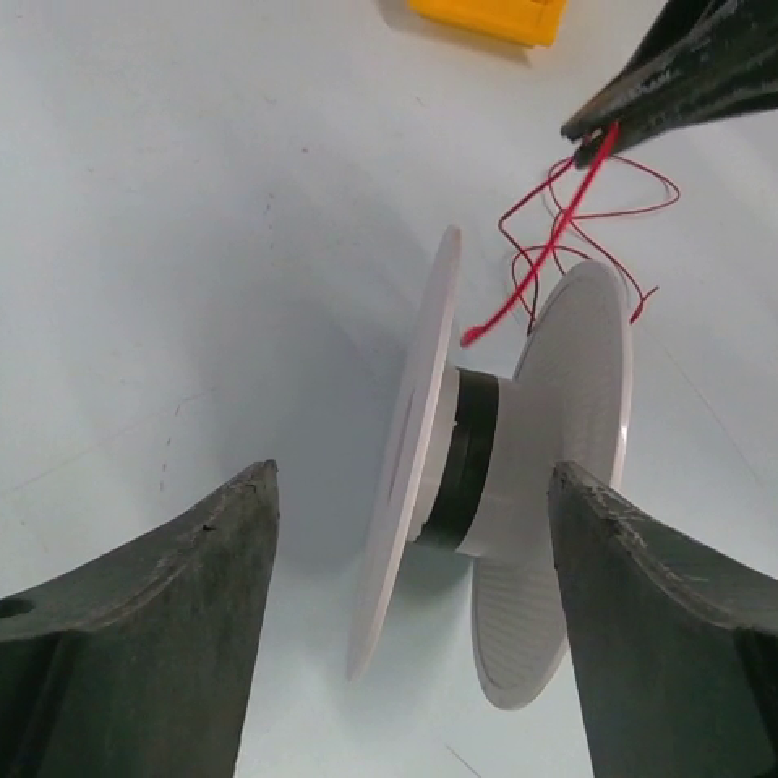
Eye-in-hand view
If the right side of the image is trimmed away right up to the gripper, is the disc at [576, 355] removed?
Yes
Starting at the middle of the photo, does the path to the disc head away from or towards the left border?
Away from
